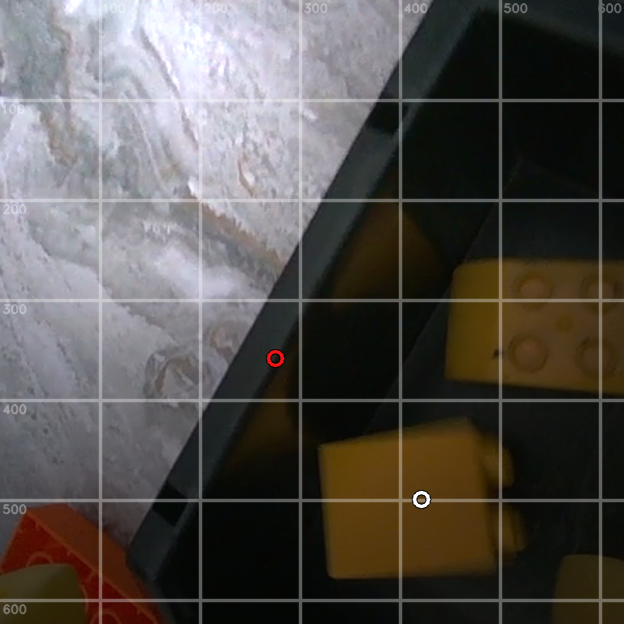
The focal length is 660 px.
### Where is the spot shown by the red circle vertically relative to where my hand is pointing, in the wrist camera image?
12 millimeters up

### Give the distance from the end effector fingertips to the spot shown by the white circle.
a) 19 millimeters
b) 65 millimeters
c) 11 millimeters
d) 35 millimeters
b)

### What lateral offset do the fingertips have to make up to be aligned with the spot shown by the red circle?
8 millimeters left

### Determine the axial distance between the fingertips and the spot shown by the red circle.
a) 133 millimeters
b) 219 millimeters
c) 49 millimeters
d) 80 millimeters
c)

